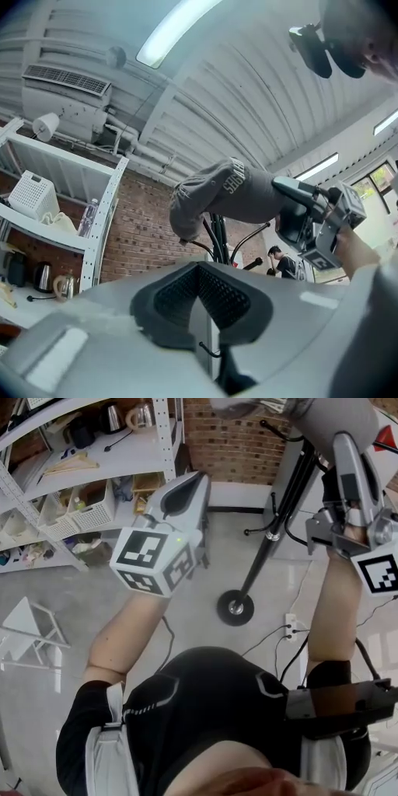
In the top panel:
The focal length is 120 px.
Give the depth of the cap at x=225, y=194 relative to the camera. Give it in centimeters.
20.2 centimeters
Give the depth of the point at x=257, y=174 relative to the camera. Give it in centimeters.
21.4 centimeters
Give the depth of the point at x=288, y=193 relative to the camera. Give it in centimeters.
18.3 centimeters
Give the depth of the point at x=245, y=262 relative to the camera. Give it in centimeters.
210.4 centimeters
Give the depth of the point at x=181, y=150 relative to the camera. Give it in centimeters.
161.9 centimeters
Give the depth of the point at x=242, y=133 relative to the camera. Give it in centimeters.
140.6 centimeters
